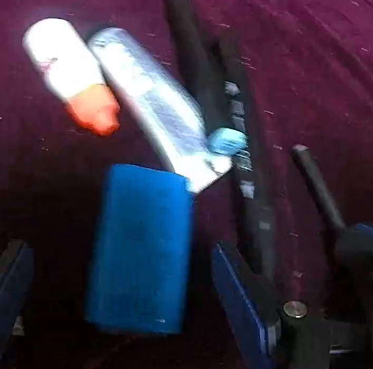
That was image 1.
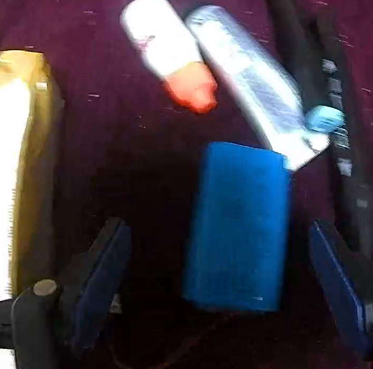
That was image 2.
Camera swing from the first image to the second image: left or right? left
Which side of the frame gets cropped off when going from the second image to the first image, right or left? left
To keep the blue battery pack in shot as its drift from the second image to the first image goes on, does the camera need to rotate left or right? left
